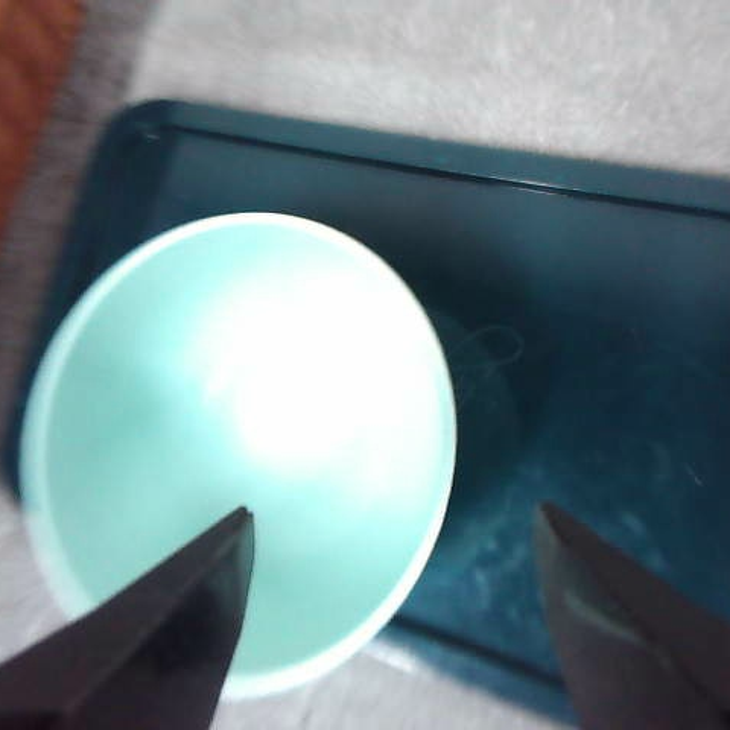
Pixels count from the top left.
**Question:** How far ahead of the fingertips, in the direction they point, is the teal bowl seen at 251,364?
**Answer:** about 0.118 m

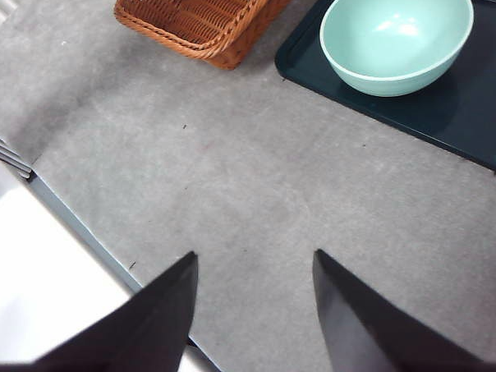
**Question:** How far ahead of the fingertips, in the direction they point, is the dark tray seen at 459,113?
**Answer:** about 0.212 m

